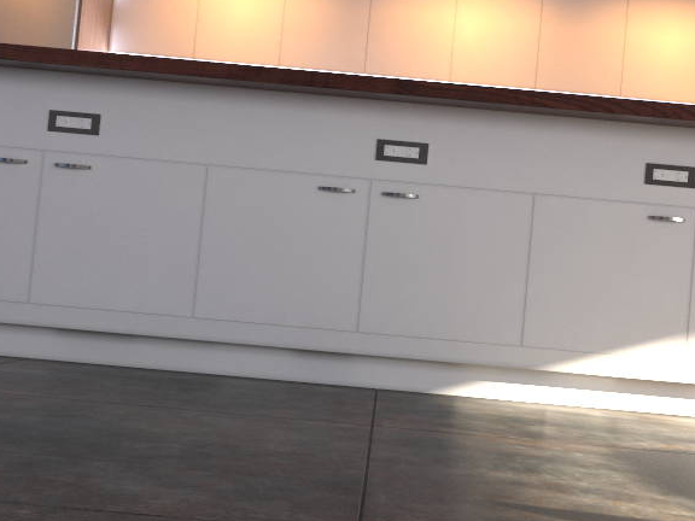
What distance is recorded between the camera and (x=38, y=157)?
3408 mm

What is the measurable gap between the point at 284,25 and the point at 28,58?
2.94m

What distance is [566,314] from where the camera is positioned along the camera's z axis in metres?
3.33

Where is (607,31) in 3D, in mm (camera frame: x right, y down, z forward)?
(1477, -1300, 6010)

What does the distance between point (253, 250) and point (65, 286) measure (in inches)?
23.6

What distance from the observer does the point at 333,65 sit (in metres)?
6.06

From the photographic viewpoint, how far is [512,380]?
3385mm

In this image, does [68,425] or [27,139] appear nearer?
[68,425]

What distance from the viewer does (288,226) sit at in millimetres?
3370

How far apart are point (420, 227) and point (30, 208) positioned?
48.2 inches

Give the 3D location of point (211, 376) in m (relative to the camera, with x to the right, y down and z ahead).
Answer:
(-0.42, 0.36, 3.32)

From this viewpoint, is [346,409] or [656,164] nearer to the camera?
[346,409]

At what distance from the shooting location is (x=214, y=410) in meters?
2.46

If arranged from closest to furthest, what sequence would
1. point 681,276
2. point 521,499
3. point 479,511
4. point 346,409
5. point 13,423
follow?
point 479,511
point 521,499
point 13,423
point 346,409
point 681,276

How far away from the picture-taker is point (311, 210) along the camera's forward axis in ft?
11.1

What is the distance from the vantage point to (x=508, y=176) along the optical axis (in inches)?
132

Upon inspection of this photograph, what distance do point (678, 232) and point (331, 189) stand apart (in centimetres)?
110

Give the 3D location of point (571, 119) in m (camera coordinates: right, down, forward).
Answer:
(0.71, -0.44, 3.35)

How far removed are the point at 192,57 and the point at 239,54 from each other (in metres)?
0.27

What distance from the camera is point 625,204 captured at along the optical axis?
3331 millimetres

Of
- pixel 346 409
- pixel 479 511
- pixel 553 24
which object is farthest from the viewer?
pixel 553 24

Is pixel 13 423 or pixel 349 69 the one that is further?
pixel 349 69

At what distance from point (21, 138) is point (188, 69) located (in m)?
0.59
